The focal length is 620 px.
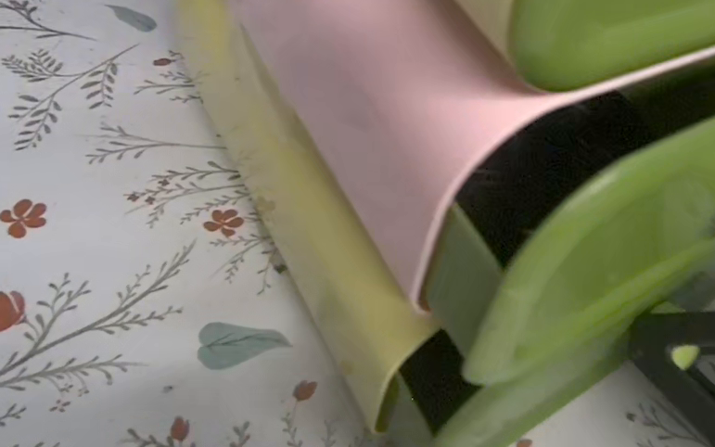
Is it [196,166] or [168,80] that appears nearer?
[196,166]

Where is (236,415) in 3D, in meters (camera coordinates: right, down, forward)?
(-0.039, 0.061, 0.231)

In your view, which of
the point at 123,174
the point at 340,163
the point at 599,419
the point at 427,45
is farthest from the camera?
the point at 123,174

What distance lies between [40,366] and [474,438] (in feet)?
0.492

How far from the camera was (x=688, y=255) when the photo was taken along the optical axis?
0.173m

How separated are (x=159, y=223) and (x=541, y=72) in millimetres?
209

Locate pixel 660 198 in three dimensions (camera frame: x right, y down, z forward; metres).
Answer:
(0.065, -0.005, 0.124)

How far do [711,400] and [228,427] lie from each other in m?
0.159

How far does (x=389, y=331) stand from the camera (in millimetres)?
174

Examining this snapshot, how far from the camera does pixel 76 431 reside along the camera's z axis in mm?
224

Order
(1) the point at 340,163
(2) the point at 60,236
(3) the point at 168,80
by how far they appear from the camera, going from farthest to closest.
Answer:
(3) the point at 168,80 > (2) the point at 60,236 > (1) the point at 340,163

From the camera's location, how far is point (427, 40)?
0.405 ft

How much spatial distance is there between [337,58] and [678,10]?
74 mm

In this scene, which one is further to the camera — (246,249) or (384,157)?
(246,249)

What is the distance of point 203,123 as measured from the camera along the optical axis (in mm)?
310

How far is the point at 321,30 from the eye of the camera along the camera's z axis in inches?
5.79

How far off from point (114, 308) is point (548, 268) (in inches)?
7.30

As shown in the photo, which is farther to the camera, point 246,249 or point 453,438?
point 246,249

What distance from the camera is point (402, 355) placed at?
172 mm

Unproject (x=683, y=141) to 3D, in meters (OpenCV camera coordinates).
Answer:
(0.063, -0.015, 0.111)

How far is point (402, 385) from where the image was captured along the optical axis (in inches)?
7.00

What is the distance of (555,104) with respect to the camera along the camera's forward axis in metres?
0.111

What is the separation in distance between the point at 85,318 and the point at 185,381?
0.044m
